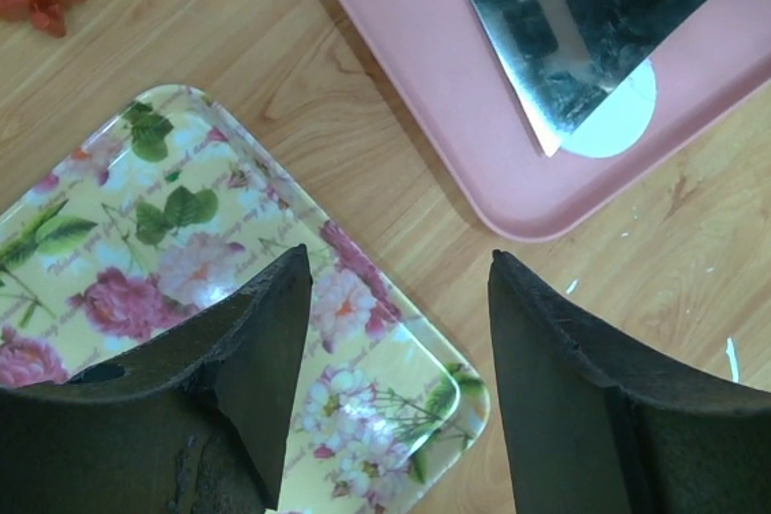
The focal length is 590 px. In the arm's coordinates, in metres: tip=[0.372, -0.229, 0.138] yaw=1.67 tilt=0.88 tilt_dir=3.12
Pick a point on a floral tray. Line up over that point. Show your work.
Floral tray: pixel (166, 210)
Where the gripper would land: (357, 224)
Error right in the picture ≈ -0.084 m
Error up in the picture ≈ 0.006 m
Picture right, in the arm's axes = (cos(yaw), sin(yaw)) = (cos(1.67), sin(1.67)) = (-0.099, 0.995)
Picture up, in the arm's axes = (-sin(yaw), cos(yaw)) = (-0.995, -0.099)
Move = error right · picture right + error up · picture up = -0.084 · (-0.099, 0.995) + 0.006 · (-0.995, -0.099) = (0.002, -0.084) m
Target = tip + move = (0.372, -0.229) + (0.002, -0.084) = (0.374, -0.313) m
Length of the move = √(0.002² + (-0.084)²) = 0.084 m
Lined up already (within 0.02 m)? 0.084 ≥ 0.02, so no
